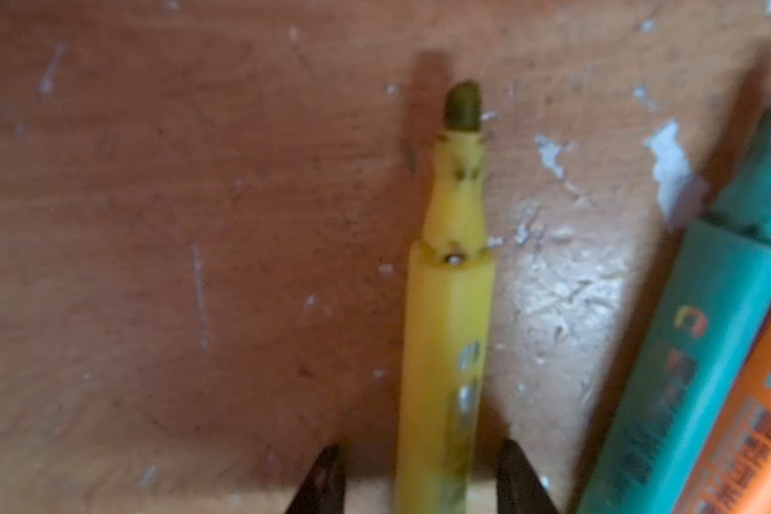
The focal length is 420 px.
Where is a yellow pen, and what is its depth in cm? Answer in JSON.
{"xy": [450, 266], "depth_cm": 6.8}
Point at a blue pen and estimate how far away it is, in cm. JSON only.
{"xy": [731, 263], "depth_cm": 7.2}
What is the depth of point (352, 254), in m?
0.081
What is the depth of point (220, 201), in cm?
7.7
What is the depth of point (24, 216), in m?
0.077
